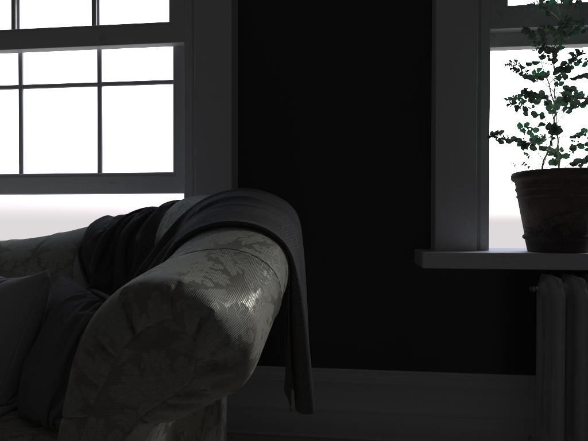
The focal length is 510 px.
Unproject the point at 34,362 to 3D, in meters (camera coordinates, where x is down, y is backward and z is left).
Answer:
(0.39, -1.52, 0.78)

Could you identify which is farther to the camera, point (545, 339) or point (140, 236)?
point (545, 339)

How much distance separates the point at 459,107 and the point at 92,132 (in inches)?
70.3

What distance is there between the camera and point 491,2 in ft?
7.44

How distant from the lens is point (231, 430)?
250cm

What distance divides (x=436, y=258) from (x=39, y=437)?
1550mm

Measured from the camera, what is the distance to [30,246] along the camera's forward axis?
2.03 metres

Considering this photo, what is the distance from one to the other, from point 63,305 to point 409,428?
1.65 meters

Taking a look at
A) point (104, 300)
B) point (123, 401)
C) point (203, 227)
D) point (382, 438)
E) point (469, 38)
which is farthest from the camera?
point (382, 438)

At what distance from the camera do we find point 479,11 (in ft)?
7.51

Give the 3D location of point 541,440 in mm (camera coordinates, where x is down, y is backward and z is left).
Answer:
(863, -2098, -1021)

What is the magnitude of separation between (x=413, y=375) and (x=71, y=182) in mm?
1936

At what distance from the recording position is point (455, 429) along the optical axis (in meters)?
2.37

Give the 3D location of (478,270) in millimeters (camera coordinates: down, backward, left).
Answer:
(186, -2394, -868)

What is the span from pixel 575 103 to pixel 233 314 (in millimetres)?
1848

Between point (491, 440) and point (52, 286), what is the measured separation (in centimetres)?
202

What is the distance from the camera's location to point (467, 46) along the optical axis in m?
2.25

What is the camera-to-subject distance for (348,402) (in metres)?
2.45

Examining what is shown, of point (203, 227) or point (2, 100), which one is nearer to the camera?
point (203, 227)

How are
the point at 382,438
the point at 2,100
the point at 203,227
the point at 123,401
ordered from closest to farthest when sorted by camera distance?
the point at 123,401, the point at 203,227, the point at 382,438, the point at 2,100

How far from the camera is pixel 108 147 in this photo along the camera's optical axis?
2.57 m

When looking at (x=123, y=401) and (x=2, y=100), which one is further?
(x=2, y=100)

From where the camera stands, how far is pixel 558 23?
6.56 ft
